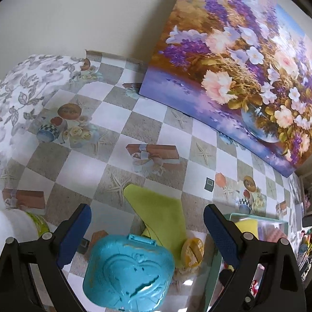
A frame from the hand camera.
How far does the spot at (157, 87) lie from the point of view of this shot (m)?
0.295 m

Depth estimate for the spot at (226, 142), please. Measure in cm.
33.5 cm

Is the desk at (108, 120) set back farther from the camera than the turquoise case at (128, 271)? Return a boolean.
True

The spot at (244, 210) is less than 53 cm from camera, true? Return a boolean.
True

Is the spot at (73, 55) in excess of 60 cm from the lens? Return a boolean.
False

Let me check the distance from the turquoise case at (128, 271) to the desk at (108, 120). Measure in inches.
9.7 in

